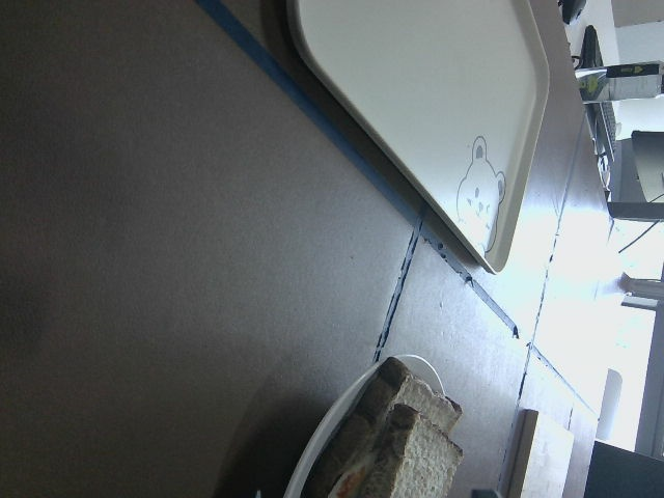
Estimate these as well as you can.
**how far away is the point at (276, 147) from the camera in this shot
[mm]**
251 millimeters

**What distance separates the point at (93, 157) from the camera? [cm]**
17.9 centimeters

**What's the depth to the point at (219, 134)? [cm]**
22.2 centimeters

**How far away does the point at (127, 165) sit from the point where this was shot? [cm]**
18.9 centimeters

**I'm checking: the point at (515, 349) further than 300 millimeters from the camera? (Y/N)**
Y

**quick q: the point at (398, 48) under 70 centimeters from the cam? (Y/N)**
Y

